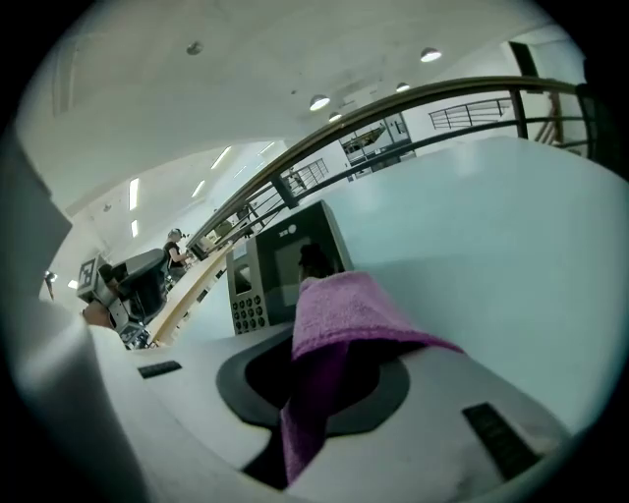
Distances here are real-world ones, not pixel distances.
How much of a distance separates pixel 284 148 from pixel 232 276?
230.21 inches

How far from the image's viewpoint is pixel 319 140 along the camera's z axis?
1.926ft

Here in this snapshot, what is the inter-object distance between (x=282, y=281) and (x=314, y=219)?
6.9cm

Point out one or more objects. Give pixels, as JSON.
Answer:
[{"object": "cloth", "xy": [345, 309]}]

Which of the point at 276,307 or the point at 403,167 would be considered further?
the point at 403,167

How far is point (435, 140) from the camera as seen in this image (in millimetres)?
463

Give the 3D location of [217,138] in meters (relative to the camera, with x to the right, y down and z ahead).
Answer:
(-1.828, -2.070, 2.083)

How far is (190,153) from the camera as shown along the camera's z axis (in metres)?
1.709

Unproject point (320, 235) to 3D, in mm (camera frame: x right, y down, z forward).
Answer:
(5, -13, 137)

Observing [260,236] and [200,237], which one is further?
[200,237]

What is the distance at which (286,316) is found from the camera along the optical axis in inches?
5.35

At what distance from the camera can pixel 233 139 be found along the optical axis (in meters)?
2.438

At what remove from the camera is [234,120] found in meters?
2.208

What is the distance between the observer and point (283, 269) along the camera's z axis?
5.80 inches

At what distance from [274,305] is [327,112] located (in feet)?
21.984

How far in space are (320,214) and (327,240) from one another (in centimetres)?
2.7

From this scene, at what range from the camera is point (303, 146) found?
0.616m

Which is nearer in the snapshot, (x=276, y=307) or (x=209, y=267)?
(x=276, y=307)
